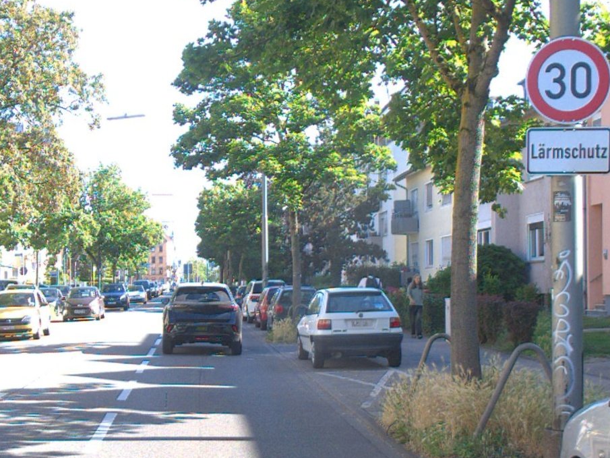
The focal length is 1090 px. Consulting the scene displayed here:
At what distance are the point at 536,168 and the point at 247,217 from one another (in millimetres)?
58387

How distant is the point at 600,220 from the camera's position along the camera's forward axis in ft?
127

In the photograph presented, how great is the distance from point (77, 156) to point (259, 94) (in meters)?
17.8

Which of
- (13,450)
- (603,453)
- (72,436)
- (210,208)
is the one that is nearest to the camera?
(603,453)

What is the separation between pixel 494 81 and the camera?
37.9 feet

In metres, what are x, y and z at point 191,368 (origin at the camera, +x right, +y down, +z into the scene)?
(-2.06, 2.40, 19.55)

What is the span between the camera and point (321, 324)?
761 inches

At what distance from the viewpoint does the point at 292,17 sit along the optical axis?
12921mm

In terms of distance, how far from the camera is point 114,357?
22.0m

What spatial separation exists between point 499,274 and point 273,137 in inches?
683

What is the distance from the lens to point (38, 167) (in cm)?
4271

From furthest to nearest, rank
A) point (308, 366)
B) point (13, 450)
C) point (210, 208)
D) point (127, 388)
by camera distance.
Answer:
point (210, 208), point (308, 366), point (127, 388), point (13, 450)

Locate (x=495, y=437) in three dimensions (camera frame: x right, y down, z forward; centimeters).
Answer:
(167, 174, 968)

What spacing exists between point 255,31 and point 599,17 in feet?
14.8

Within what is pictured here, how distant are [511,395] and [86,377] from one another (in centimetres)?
850

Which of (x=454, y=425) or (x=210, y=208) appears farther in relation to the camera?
(x=210, y=208)

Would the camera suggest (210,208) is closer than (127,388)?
No

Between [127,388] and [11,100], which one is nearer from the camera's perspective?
[127,388]

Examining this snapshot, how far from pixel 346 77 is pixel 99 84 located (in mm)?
31960

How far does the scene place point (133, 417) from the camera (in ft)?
39.9

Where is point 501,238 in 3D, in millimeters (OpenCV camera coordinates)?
(8200, 386, 46629)

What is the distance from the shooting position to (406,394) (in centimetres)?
1189

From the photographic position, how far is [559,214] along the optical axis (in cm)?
4190
